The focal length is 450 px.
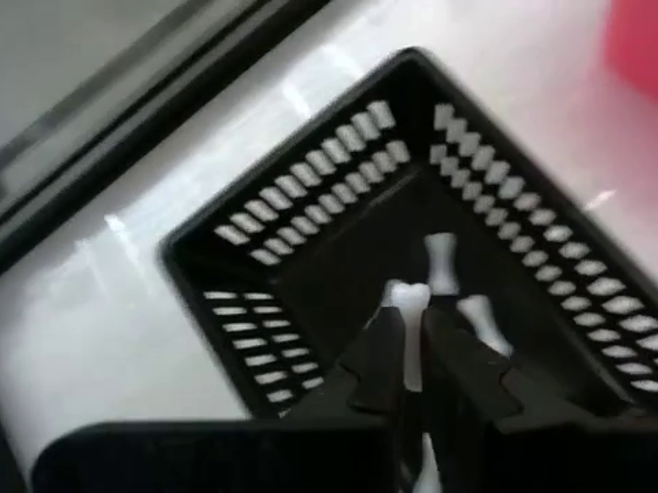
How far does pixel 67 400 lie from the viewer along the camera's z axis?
0.22 meters

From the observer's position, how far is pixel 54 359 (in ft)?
0.73

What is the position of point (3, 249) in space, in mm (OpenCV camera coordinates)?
(-160, 2, 234)

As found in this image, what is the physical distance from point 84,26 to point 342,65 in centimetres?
143.4

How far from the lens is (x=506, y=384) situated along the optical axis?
65 mm

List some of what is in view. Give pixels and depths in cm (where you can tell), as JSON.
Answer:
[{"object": "small white trinket", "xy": [409, 318], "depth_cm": 10.0}, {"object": "black bin", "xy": [287, 233], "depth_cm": 18.0}, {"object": "thin white strip", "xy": [411, 359]}]

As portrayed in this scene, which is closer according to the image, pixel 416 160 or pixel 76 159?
pixel 416 160

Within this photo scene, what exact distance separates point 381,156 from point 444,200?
32mm

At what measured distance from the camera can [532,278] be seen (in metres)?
0.16

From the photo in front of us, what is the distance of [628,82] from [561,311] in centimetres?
10.0

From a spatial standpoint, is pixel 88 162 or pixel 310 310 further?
pixel 88 162

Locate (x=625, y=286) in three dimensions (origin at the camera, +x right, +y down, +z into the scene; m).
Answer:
(0.082, 0.011, 0.115)

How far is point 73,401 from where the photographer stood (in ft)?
0.71

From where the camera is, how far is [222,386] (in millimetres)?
195

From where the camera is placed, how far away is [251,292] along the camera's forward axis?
176 millimetres

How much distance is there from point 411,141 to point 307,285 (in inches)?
2.88

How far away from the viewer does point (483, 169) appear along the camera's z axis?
0.15 m

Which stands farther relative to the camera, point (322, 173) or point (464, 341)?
point (322, 173)
